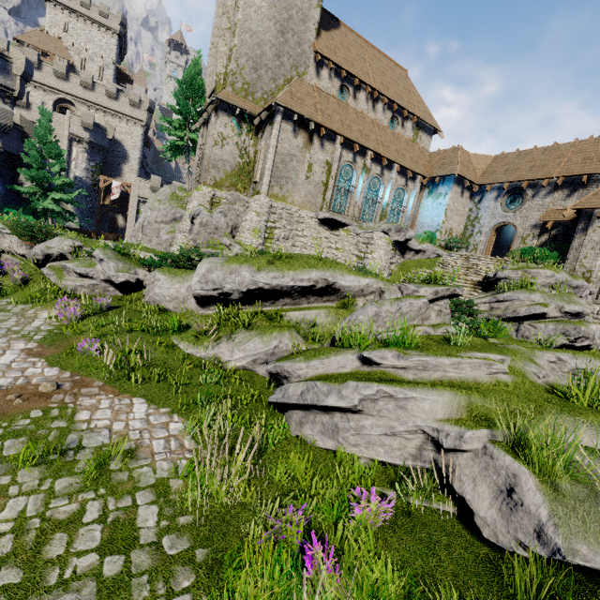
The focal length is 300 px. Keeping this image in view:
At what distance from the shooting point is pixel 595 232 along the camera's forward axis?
16797 millimetres

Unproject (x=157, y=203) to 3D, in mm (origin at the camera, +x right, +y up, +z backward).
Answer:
(-13240, 8899, -27781)

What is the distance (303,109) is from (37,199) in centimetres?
2301

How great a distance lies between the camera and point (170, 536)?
13.1ft

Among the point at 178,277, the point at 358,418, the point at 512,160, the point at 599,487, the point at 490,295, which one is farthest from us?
the point at 512,160

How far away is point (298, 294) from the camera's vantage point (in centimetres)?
1078

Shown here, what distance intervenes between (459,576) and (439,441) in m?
1.77

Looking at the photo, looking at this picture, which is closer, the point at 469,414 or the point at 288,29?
the point at 469,414

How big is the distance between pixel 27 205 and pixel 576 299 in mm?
37351

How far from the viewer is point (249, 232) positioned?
1930 centimetres

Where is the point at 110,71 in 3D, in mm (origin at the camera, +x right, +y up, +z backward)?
(-33935, 40805, -53625)

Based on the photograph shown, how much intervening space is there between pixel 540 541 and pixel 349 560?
2.30 meters

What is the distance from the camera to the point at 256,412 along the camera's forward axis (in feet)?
23.8

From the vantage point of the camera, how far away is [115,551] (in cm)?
360

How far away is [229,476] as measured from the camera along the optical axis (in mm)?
5055

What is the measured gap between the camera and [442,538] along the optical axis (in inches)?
173

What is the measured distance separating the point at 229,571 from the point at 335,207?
2270 centimetres

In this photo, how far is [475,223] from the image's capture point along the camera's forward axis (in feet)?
84.2

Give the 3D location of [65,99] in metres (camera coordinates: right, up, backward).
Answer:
(-33.71, 28.73, -43.06)

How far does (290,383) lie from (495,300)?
12152mm

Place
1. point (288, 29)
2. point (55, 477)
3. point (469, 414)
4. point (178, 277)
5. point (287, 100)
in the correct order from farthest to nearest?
point (288, 29) → point (287, 100) → point (178, 277) → point (469, 414) → point (55, 477)

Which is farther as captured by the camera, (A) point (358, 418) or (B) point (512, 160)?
(B) point (512, 160)

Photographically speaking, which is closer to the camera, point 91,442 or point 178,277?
point 91,442
